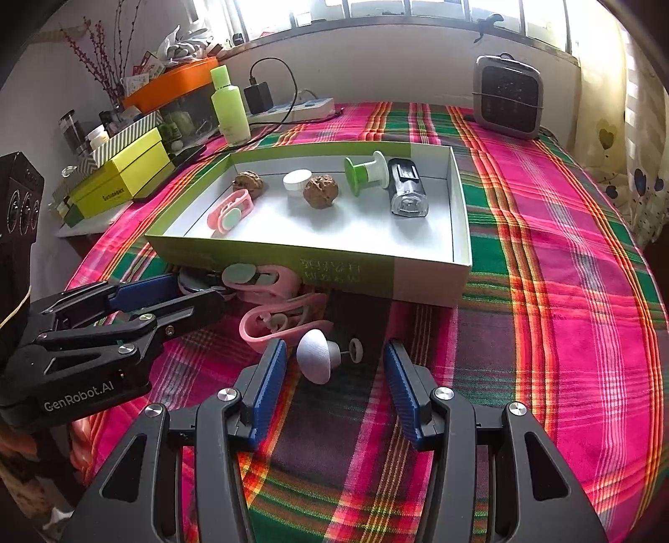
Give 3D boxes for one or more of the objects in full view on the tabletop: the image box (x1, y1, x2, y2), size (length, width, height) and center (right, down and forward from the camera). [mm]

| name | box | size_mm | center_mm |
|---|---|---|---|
| white suction cup hook | [296, 329, 363, 384] | [30, 20, 22] | [-3, 39, 117] |

